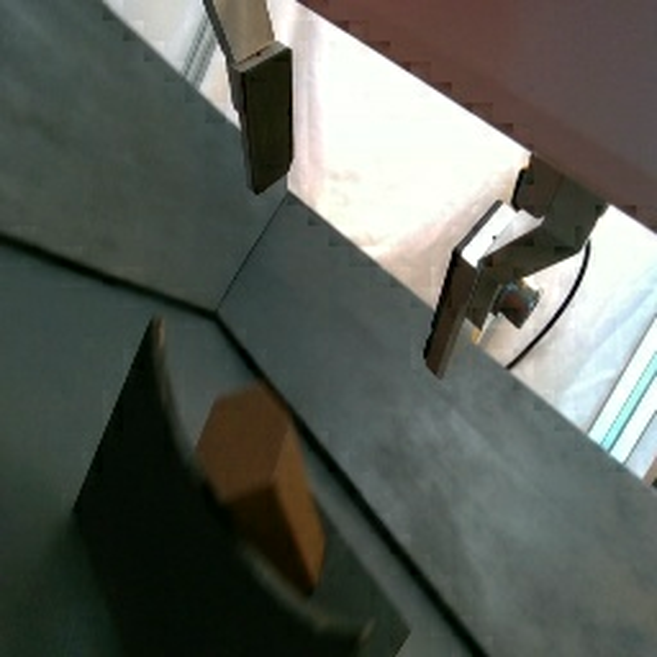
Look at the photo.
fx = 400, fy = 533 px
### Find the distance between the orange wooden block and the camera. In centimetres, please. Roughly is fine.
13

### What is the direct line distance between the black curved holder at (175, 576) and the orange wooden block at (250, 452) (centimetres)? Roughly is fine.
4

